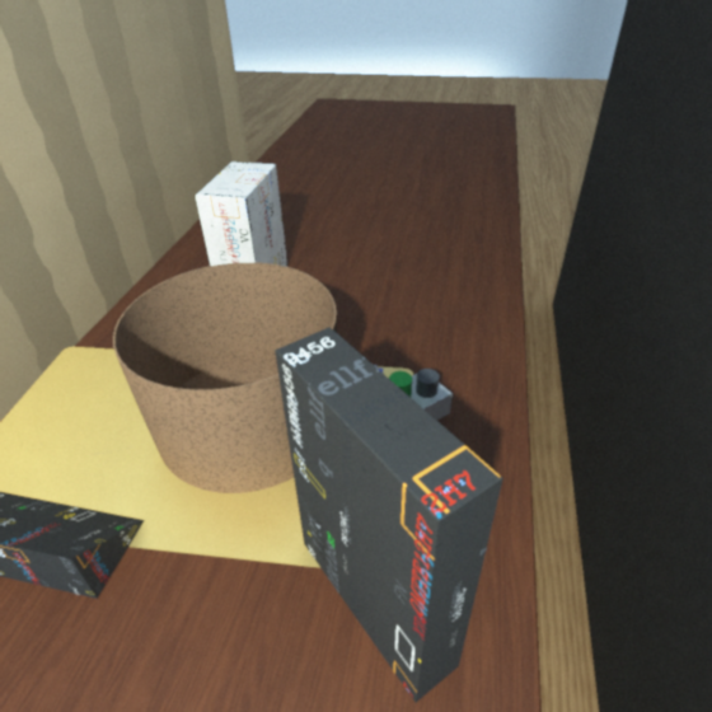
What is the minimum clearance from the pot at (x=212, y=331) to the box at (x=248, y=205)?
approximately 10.8 cm

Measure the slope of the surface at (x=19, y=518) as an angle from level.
approximately 39 deg

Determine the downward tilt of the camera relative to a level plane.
approximately 39 deg

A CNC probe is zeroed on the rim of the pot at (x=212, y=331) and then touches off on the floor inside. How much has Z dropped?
approximately 12.5 cm

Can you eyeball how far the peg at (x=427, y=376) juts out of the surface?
approximately 2.0 cm

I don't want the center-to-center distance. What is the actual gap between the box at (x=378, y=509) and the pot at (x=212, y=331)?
approximately 6.2 cm

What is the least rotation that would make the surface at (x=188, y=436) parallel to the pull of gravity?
approximately 2 deg

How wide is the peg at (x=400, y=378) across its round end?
approximately 2.3 cm

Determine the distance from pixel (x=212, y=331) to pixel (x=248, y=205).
approximately 16.1 cm

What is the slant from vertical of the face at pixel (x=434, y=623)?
approximately 0 deg

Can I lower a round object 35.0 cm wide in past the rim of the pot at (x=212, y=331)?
no

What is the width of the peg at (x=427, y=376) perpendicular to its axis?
approximately 2.3 cm

